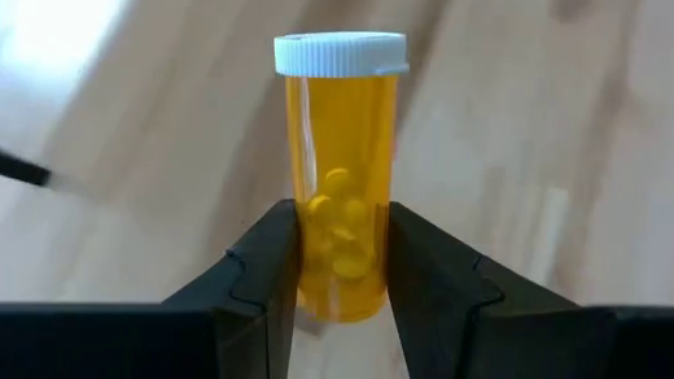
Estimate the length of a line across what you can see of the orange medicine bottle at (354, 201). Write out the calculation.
Real size ≈ 6.0 cm
Edges: (338, 33), (365, 317)
Size in pixels = √((365 − 338)² + (317 − 33)²) = 285 px
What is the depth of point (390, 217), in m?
0.10
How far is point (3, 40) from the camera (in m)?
0.32
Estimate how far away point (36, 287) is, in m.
0.25
